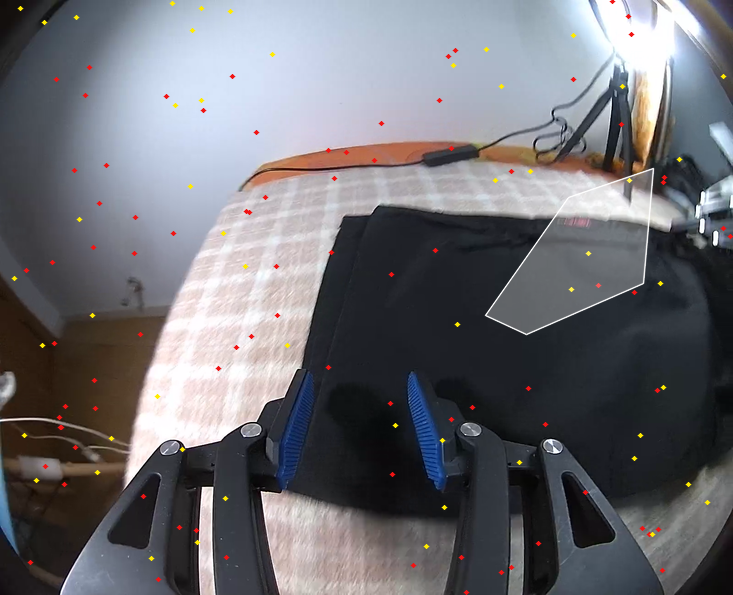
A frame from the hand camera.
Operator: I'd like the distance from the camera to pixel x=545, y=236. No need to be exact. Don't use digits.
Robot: One hundred eighty-two millimetres
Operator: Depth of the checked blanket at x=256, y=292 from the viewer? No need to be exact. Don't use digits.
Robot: One hundred eighty-eight millimetres
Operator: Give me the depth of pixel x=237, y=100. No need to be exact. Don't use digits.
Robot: Two hundred eighty-eight millimetres
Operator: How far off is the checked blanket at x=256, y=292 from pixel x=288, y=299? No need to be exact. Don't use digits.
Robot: Twenty-eight millimetres
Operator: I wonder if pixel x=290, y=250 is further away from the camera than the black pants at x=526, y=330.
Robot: Yep
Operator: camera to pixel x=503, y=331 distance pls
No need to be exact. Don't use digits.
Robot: One hundred forty-three millimetres
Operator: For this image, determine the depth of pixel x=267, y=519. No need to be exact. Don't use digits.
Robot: Ninety-eight millimetres
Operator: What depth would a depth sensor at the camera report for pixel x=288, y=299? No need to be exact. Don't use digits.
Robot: One hundred seventy-nine millimetres
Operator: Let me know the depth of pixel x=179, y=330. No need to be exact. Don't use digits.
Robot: One hundred seventy-six millimetres
